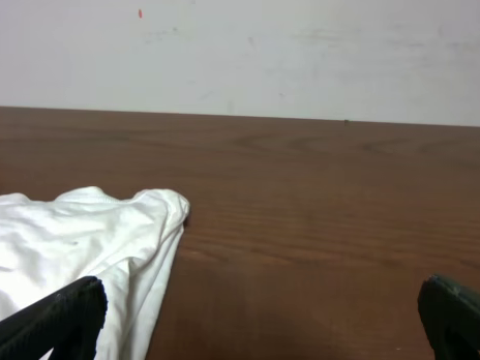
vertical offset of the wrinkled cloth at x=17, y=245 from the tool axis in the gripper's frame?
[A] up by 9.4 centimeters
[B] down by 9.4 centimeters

[B]

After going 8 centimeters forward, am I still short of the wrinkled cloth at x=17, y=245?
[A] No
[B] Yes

[B]

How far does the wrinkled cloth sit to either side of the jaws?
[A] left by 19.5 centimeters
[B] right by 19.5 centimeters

[A]

